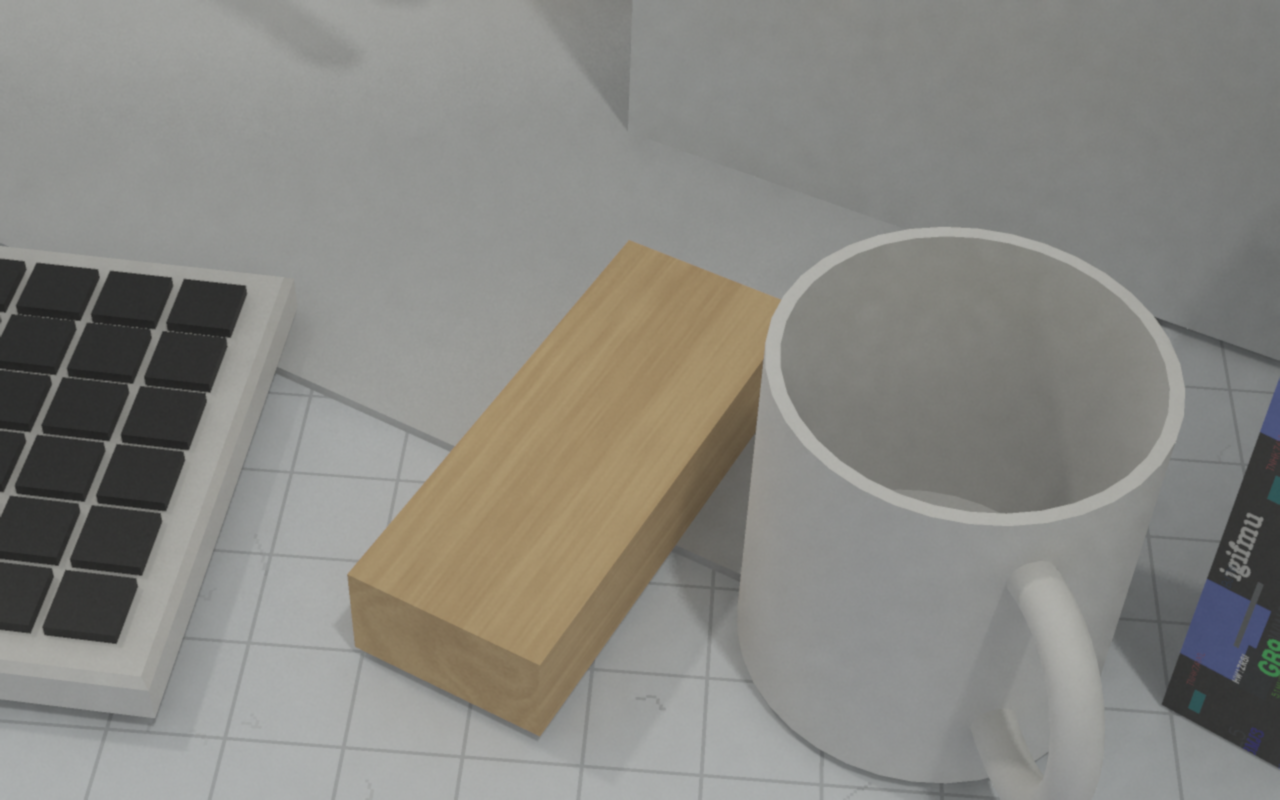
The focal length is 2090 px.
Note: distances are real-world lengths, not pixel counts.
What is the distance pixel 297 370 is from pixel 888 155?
0.166m

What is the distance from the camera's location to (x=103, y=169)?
579 mm

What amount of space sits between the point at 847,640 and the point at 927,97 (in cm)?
17.5

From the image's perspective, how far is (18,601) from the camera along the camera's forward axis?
1.487 ft

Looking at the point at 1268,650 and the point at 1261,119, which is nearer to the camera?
the point at 1268,650

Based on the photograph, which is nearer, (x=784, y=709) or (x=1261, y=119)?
(x=784, y=709)

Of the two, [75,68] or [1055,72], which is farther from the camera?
[75,68]

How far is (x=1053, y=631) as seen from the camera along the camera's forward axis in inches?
15.15

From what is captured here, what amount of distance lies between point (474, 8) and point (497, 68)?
0.101 ft

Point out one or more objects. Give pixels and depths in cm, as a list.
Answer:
- mug (970, 426): 48.3 cm

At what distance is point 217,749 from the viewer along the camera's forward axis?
452 millimetres

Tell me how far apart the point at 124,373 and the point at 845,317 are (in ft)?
0.577

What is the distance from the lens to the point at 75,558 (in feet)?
1.516

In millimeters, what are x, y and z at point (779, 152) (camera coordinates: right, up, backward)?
(38, 68, -576)

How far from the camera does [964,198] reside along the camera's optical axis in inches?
21.89

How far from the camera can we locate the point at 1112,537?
0.403m

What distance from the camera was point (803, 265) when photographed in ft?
1.841

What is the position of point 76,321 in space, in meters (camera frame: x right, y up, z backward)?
(-0.139, 0.019, -0.518)
